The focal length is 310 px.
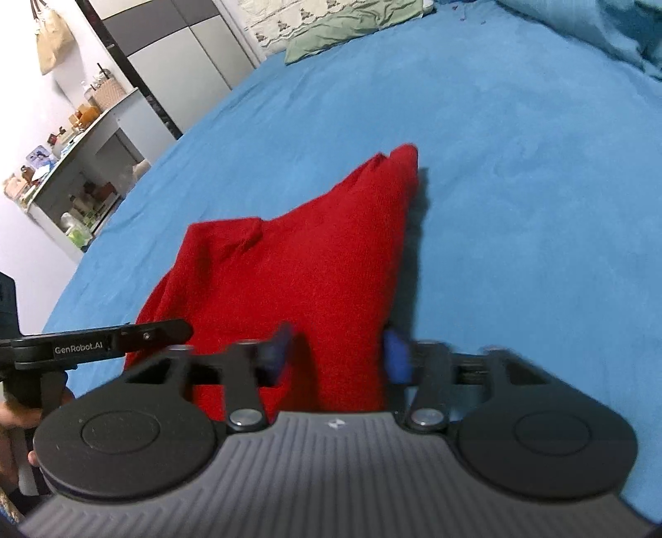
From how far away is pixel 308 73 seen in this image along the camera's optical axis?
0.84m

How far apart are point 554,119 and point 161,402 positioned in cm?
39.7

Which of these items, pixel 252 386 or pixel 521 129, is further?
pixel 521 129

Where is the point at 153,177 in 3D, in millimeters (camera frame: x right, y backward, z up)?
(-528, -755, 249)

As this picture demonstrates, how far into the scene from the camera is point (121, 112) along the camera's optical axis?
92.2 cm

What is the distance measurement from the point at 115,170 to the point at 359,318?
1571 millimetres

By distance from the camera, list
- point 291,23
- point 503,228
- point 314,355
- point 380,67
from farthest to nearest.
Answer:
point 291,23, point 380,67, point 503,228, point 314,355

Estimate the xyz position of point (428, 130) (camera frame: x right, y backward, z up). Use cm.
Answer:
(11.3, -33.7, 16.2)

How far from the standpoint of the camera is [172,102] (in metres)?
1.21

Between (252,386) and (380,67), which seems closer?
(252,386)

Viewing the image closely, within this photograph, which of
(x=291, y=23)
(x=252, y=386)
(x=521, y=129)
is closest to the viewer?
(x=252, y=386)

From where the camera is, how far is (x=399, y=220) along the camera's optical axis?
20.5 centimetres

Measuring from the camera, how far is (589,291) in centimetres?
14.0

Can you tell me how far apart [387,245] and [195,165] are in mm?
615

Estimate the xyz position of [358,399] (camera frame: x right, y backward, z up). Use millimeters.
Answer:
(10, -122, -59)

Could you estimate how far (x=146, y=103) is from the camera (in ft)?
3.45

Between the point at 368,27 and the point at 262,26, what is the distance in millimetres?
705

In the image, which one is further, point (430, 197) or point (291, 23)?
point (291, 23)

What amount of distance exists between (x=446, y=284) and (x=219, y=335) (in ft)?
0.50

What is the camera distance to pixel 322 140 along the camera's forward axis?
43.3 cm

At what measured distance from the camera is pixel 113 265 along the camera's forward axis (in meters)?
0.47

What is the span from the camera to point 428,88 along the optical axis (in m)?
0.44

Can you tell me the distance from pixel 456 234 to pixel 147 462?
0.718 ft
